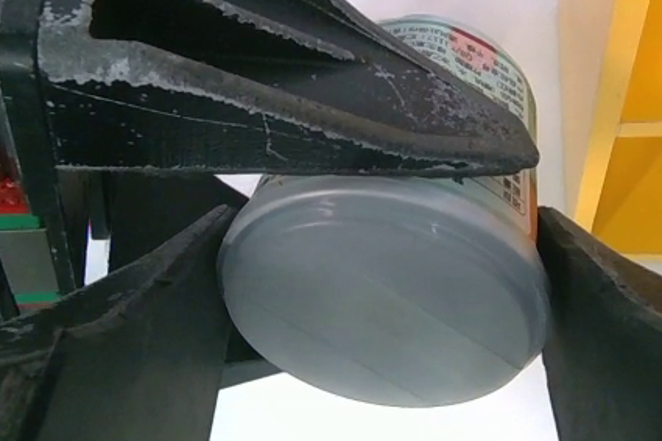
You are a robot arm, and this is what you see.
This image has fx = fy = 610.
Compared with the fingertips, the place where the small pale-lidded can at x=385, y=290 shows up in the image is lower.
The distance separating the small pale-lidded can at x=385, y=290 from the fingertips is 36 mm.
